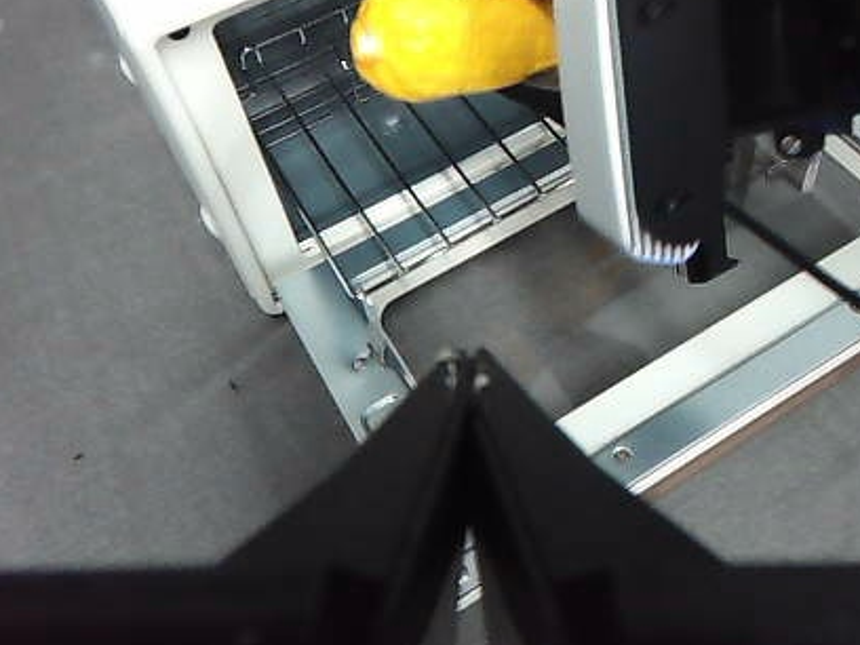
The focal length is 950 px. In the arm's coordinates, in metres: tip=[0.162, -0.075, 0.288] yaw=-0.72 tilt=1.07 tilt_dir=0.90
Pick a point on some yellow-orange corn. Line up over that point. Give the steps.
Yellow-orange corn: at (441, 41)
Going straight down, the gripper lands: below the picture
Offset right in the picture ≈ -0.017 m
Offset up in the picture ≈ 0.178 m
Picture right, in the arm's axes = (cos(yaw), sin(yaw)) = (cos(-0.72), sin(-0.72)) = (0.752, -0.659)
Picture up, in the arm's axes = (-sin(yaw), cos(yaw)) = (0.659, 0.752)
Move = offset right · picture right + offset up · picture up = -0.017 · (0.752, -0.659) + 0.178 · (0.659, 0.752) = (0.105, 0.145) m
Target = tip + move = (0.162, -0.075) + (0.105, 0.145) = (0.267, 0.070) m
Length of the move = √(0.105² + 0.145²) = 0.179 m
Lined up to begin with (within 0.02 m)? 0.179 ≥ 0.02, so no
